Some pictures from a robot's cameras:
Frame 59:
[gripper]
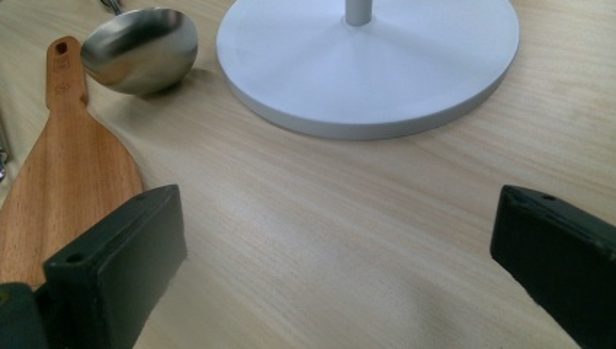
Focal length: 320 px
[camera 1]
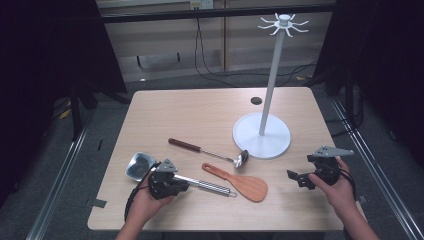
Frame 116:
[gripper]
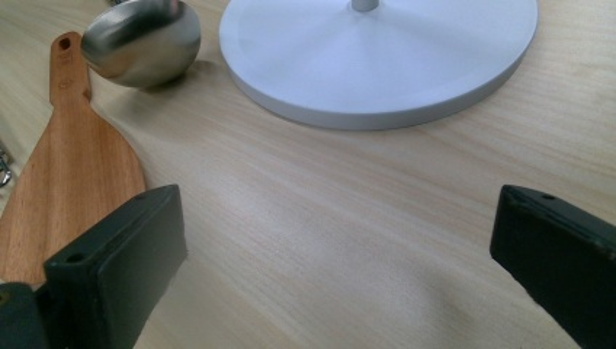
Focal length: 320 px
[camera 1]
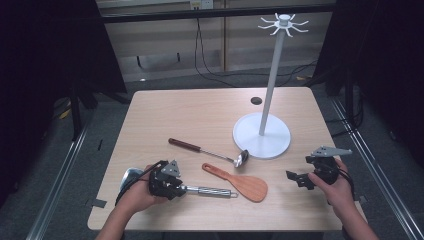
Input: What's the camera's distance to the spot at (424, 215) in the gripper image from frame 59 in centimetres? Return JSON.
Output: {"value_cm": 14.7}
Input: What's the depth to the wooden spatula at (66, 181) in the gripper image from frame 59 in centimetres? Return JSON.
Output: {"value_cm": 17.5}
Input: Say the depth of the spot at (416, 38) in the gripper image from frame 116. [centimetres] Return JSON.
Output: {"value_cm": 18.8}
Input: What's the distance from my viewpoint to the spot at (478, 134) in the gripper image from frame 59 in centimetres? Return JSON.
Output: {"value_cm": 16.9}
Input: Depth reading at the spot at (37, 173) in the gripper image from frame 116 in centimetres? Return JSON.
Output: {"value_cm": 17.7}
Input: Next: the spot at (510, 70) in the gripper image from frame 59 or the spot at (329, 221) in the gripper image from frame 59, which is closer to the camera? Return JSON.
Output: {"value": "spot at (329, 221) in the gripper image from frame 59"}
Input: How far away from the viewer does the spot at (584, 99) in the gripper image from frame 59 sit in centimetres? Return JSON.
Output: {"value_cm": 17.5}
